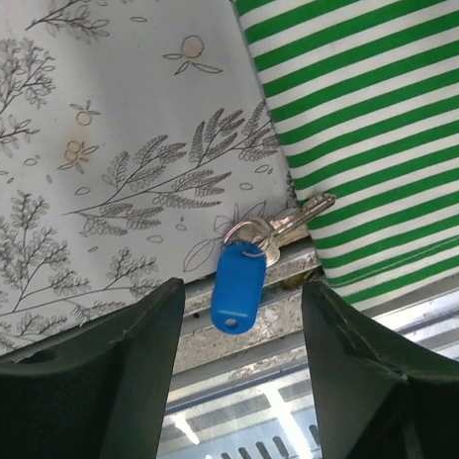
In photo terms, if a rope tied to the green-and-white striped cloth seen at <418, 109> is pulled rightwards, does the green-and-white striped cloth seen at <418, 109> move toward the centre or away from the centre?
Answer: away from the centre
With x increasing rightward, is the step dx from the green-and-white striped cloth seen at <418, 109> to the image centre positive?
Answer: no
